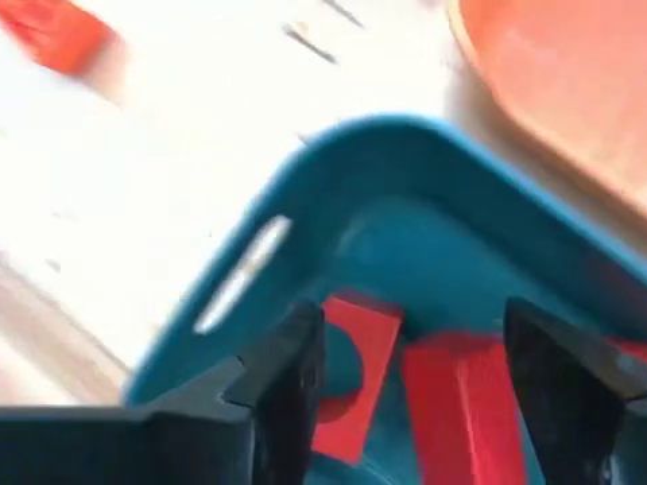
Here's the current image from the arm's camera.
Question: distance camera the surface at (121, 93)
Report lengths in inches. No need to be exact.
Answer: 9

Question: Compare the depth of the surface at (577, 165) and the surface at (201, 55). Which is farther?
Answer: surface at (201, 55)

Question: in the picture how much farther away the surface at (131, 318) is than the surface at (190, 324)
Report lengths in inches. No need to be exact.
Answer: 3

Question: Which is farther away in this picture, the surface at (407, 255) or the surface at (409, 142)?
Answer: surface at (407, 255)

